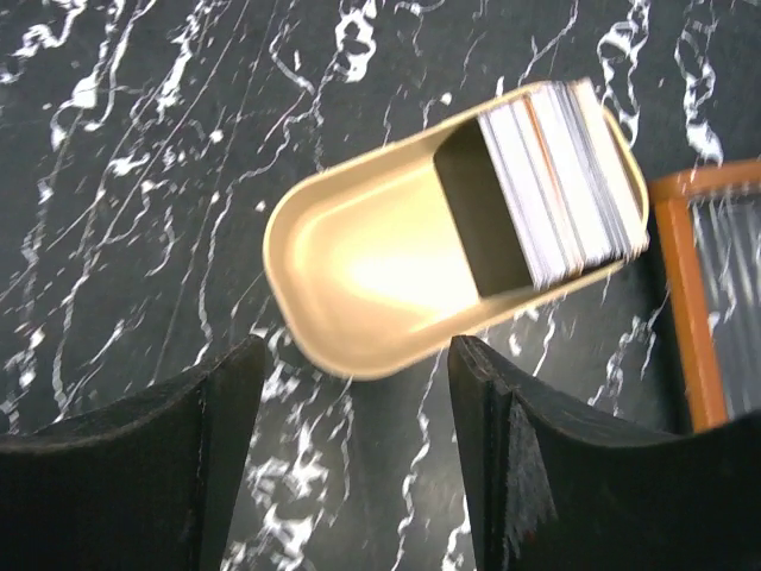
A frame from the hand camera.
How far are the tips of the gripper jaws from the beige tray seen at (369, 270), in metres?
Estimated at 0.118 m.
